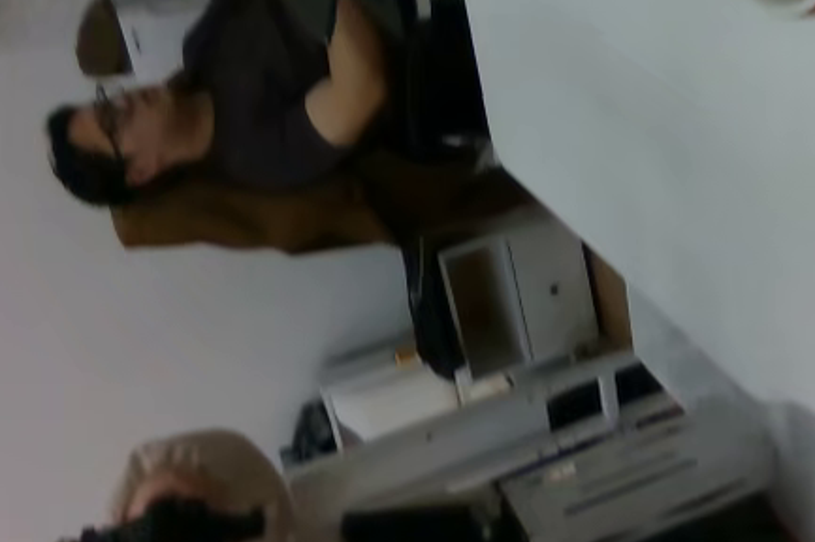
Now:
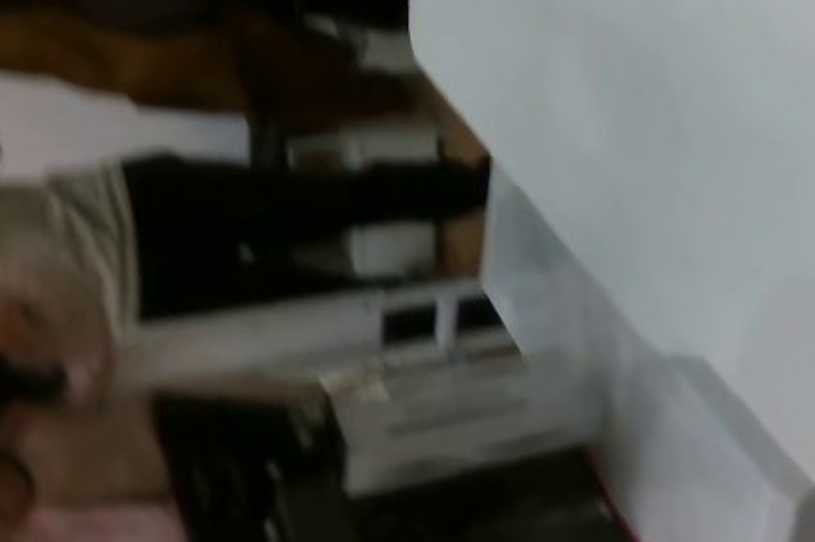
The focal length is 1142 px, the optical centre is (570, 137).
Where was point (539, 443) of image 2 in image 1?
[718, 499]
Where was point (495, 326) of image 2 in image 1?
[657, 391]
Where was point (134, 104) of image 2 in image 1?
[285, 253]
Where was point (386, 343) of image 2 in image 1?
[554, 428]
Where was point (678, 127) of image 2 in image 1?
[725, 182]
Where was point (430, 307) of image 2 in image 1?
[591, 385]
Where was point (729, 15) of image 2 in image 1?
[738, 76]
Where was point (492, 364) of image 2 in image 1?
[660, 427]
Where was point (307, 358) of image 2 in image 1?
[486, 460]
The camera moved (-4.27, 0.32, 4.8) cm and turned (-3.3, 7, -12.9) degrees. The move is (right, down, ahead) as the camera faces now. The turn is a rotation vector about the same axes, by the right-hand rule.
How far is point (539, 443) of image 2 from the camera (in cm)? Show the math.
Match in image 1: (718, 499)
Lens distortion: small
With the camera's turn undone = (718, 499) rotated by (3.3, -7, 12.9) degrees = (502, 435)
Disparity in x = 502 - 539 = -37 px
Pixels from centre = 502 - 570 = -68 px
Depth = (focal length * move right - pixels from centre * move ahead) / disparity = (1142 * (-4.27) - (-68) * 4.8) / (-37) = (-4876.34 - (-326.4)) / (-37) = -4549.94 / (-37) = 123.0 cm
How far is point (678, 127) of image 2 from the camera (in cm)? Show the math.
Match in image 1: (725, 182)
Lens distortion: small
With the camera's turn undone = (725, 182) rotated by (3.3, -7, 12.9) degrees = (579, 134)
Disparity in x = 579 - 678 = -99 px
Pixels from centre = 579 - 570 = 9 px
Depth = (focal length * move right - pixels from centre * move ahead) / disparity = (1142 * (-4.27) - 9 * 4.8) / (-99) = (-4876.34 - 43.2) / (-99) = -4919.54 / (-99) = 49.7 cm
